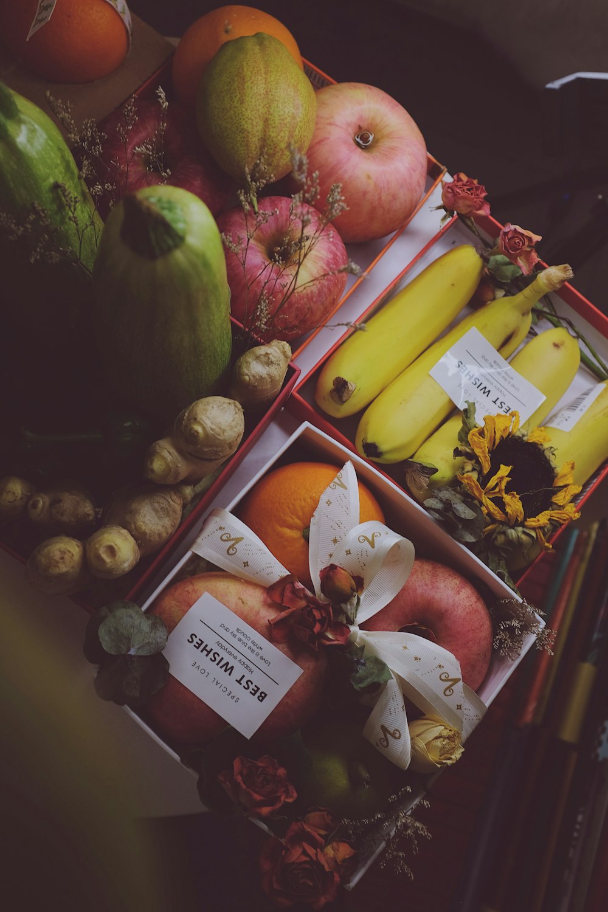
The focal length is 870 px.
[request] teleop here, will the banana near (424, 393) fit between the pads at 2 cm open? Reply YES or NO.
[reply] NO
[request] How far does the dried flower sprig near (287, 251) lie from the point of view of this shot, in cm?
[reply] About 54.7 cm
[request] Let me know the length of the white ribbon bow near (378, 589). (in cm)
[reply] About 18.9 cm
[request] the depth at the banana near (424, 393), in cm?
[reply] About 57.9 cm
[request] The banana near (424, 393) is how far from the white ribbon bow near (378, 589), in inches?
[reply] About 5.7 in
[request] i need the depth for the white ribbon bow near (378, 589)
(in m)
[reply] About 0.504 m
